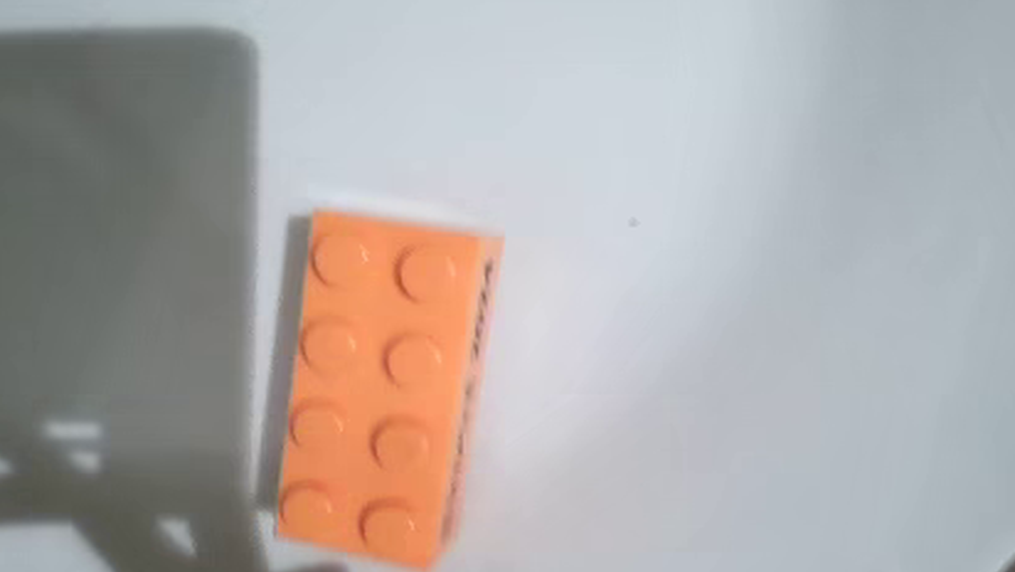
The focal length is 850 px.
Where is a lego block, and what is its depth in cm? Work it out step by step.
Location: (385, 388)
Edge pixels: (348, 552), (402, 221)
Span in the image = sqrt((402 - 348)**2 + (552 - 221)**2) = 335 px
Real span ~ 3.7 cm
Distance from the camera = focal length * real span / span in the image = 850 * 3.7 / 335 = 9.4 cm
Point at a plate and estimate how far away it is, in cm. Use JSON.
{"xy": [900, 134], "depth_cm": 9.1}
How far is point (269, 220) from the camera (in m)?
0.107
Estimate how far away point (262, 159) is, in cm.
10.7
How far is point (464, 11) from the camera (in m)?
0.103
